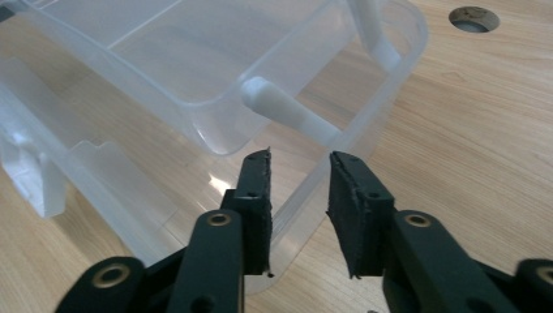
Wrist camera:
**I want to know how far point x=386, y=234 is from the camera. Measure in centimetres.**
7.4 cm

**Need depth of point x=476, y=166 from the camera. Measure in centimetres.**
21.6 cm

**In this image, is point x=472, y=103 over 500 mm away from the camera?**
no

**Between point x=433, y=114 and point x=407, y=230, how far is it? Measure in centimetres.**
21.7 cm

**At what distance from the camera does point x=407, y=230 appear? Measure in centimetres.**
6.6 cm

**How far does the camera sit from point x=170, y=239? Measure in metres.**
0.205 m

